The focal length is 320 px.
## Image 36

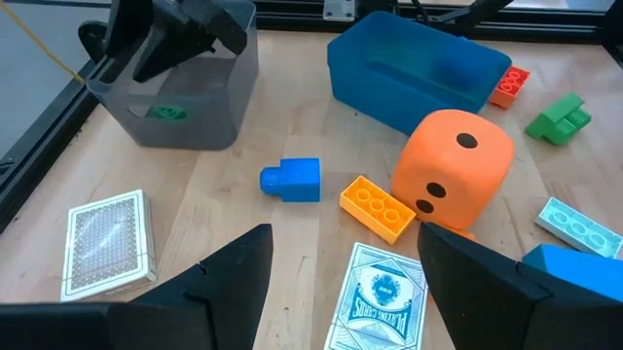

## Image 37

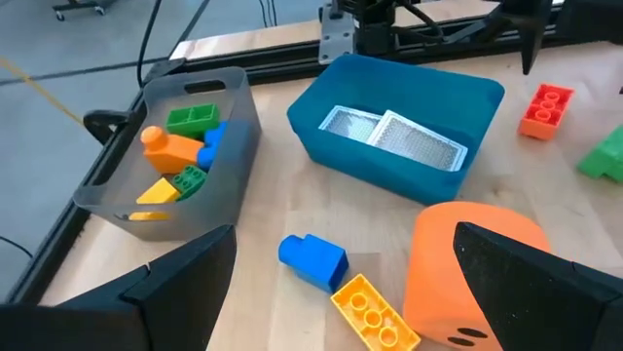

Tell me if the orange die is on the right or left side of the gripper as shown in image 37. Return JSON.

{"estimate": "right"}

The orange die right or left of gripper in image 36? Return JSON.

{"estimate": "right"}

